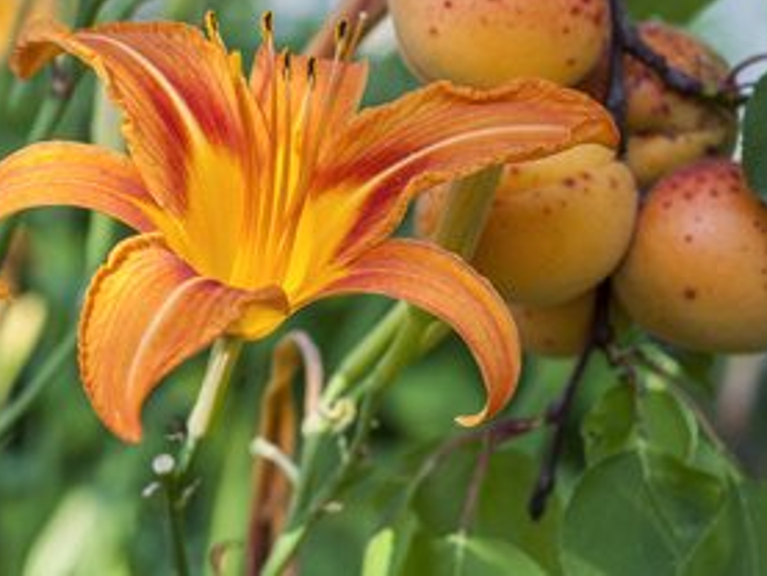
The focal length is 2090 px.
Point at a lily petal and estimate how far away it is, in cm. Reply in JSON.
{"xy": [436, 153], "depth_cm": 38.3}
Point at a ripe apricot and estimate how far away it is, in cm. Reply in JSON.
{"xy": [549, 225], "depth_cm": 42.1}
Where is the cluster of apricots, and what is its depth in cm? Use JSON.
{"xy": [591, 192], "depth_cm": 42.5}
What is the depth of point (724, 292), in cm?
42.9
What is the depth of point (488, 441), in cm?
45.6
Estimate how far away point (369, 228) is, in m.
0.385
